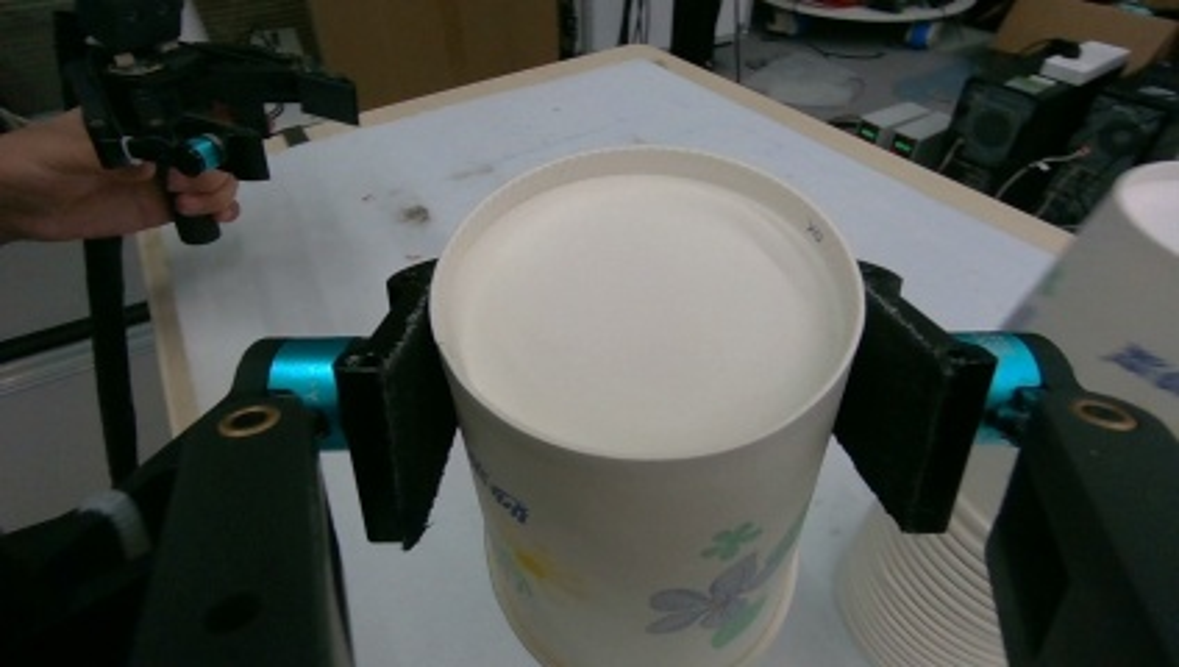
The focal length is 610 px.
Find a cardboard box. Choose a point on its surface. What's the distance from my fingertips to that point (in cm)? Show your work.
Where the fingertips would meet: pixel (637, 368), depth ≈ 11.2 cm
Cardboard box: pixel (410, 48), depth ≈ 180.2 cm
Forward = object depth - fingertip depth = 180.2 - 11.2 = 169.0 cm
Right of the fingertips ≈ -54.5 cm
Down from the fingertips ≈ -85.7 cm
Straight-line distance = √(forward² + right² + down²) = √(169.0² + (-54.5)² + (-85.7)²) = 197.2 cm
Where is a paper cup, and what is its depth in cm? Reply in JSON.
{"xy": [649, 293], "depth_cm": 8.6}
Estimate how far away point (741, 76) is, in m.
2.352
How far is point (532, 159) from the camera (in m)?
0.517
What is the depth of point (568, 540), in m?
0.082
